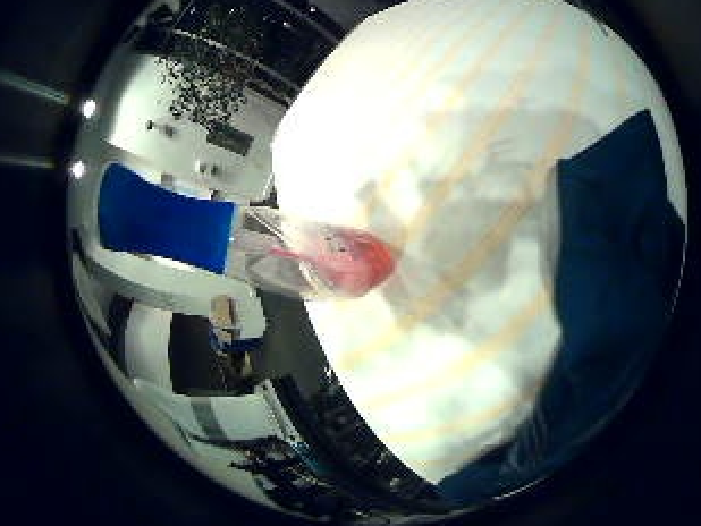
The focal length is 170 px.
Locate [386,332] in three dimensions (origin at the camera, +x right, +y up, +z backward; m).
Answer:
(0.038, -0.080, -0.192)

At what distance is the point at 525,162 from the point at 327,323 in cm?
31.2

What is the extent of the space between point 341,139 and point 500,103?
289 mm

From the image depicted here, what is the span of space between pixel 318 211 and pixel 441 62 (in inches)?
13.98

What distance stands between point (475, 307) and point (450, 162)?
0.145 m

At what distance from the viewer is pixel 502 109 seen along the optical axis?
0.272ft

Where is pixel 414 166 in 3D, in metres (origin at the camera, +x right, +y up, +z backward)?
(0.074, 0.111, -0.169)

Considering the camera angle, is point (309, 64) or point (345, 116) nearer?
point (345, 116)

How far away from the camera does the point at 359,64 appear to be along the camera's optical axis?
0.295m

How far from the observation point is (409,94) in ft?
0.562

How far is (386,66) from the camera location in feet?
0.694

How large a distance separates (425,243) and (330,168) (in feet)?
0.805

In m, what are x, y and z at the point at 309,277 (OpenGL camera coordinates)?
(-0.028, -0.011, -0.119)

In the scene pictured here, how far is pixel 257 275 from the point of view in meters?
0.107

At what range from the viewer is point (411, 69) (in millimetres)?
165

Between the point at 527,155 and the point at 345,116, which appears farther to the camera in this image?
the point at 345,116

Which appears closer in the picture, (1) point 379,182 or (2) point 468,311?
(2) point 468,311

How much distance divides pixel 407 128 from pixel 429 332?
0.828ft

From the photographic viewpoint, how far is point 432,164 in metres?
0.152

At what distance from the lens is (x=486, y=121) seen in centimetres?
9.9

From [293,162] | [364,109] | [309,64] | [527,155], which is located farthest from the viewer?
[309,64]

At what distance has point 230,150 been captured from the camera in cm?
180.2

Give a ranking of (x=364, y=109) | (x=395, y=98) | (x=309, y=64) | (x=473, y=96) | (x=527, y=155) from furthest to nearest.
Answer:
1. (x=309, y=64)
2. (x=364, y=109)
3. (x=395, y=98)
4. (x=473, y=96)
5. (x=527, y=155)
